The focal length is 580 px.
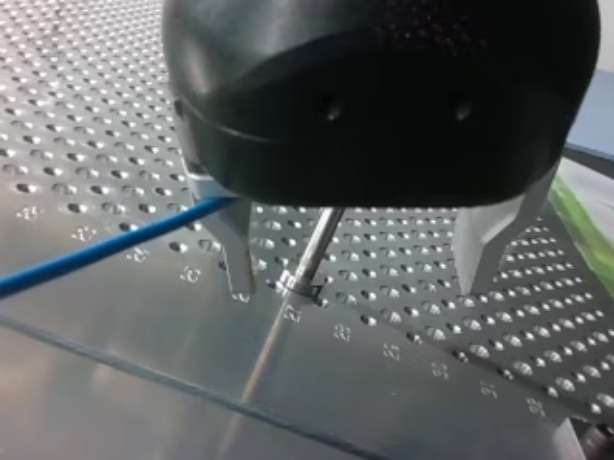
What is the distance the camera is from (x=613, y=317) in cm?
33.3

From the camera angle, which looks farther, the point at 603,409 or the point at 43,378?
the point at 603,409

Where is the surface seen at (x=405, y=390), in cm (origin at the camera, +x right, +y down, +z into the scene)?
(3.4, 5.5, 20.0)

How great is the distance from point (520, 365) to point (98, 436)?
0.176 metres

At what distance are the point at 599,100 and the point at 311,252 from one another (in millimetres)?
1010

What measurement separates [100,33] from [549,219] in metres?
0.378

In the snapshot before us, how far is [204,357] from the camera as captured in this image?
0.580 ft

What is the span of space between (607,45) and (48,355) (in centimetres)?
151.0

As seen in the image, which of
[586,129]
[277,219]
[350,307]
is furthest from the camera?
[586,129]

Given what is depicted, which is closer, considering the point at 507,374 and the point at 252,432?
the point at 252,432

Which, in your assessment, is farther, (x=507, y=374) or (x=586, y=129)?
(x=586, y=129)

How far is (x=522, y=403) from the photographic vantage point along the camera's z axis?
219 mm

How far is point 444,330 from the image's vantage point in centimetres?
24.5

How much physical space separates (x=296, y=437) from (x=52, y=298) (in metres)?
0.083

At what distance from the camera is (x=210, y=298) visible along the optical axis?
204 millimetres

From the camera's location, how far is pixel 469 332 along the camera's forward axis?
0.252m

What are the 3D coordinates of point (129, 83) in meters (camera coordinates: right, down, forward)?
(-0.111, -0.092, 0.372)

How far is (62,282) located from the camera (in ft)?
0.599

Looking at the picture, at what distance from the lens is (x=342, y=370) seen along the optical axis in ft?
0.644

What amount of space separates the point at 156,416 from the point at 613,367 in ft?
0.735

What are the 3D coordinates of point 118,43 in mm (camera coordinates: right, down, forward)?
(-140, -139, 442)

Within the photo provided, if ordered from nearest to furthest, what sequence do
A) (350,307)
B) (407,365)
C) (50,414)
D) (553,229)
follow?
1. (50,414)
2. (407,365)
3. (350,307)
4. (553,229)

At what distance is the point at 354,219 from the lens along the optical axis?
31.5 cm
